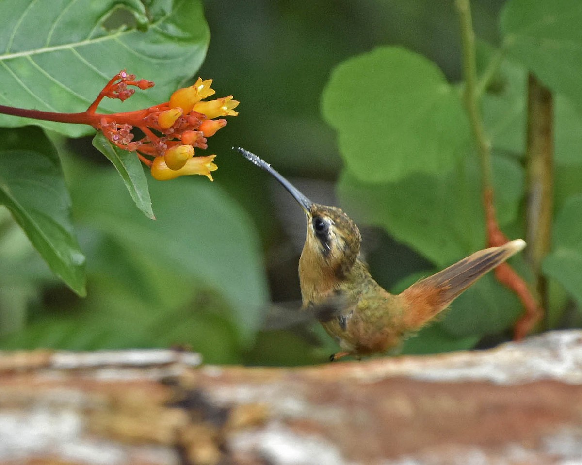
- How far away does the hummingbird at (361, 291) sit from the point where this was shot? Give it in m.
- 0.290 m.
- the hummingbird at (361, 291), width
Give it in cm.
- 3.1 cm.
